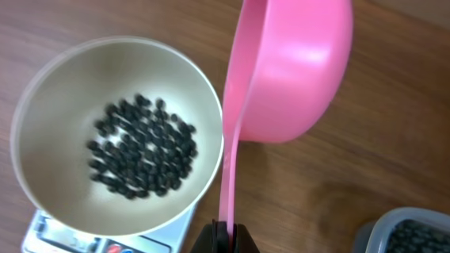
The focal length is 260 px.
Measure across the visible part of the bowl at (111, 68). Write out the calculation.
Actual size: about 16.7 cm
Opposite edges: (110, 37), (121, 235)
Size in pixels = sqrt((121 - 110)^2 + (235 - 37)^2) = 198 px
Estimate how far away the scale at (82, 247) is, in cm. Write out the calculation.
Actual size: about 16.3 cm
Opposite edges: (21, 248), (180, 246)
Size in pixels = sqrt((180 - 21)^2 + (248 - 246)^2) = 159 px
Depth = focal length * actual size / size in pixels = 260 * 16.3 / 159 = 26.7 cm
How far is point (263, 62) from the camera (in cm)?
9.1
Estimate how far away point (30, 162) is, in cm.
20.7
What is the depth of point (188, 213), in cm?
27.7
